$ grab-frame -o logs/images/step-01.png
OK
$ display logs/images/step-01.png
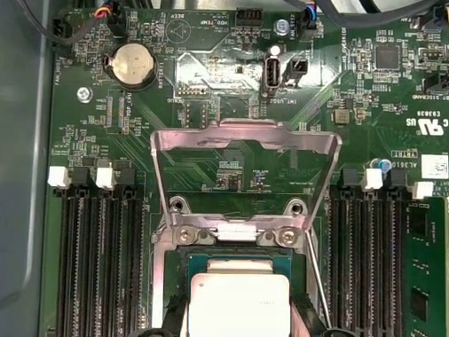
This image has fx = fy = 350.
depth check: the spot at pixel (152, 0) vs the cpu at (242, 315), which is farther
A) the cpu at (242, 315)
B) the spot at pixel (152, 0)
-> B
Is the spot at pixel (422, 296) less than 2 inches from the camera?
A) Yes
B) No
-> B
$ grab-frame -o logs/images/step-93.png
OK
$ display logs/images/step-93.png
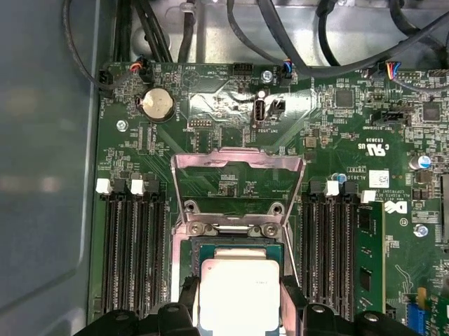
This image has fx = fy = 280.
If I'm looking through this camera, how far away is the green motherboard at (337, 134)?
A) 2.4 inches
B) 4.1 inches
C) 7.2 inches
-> C
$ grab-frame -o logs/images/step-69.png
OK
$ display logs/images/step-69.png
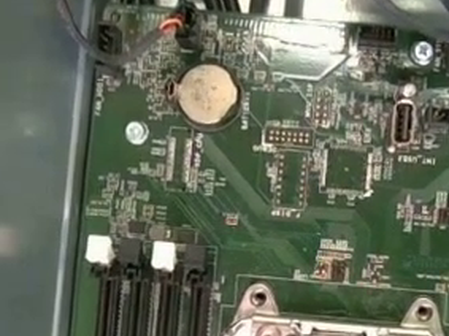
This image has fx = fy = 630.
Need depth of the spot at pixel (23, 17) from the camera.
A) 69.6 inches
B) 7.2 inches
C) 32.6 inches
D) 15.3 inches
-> B
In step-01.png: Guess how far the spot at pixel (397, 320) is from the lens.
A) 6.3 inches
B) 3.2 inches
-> A
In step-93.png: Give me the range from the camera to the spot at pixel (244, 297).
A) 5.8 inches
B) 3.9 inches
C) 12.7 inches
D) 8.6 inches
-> A
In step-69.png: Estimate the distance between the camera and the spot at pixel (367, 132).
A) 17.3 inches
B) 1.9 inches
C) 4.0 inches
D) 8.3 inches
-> D
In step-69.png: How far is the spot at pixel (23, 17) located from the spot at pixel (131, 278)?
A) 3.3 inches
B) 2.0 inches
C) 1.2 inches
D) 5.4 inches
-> A
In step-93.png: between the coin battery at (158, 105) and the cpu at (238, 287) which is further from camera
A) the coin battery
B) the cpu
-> A
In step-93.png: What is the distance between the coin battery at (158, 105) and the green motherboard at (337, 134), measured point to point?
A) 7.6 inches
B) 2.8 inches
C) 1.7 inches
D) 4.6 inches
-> D
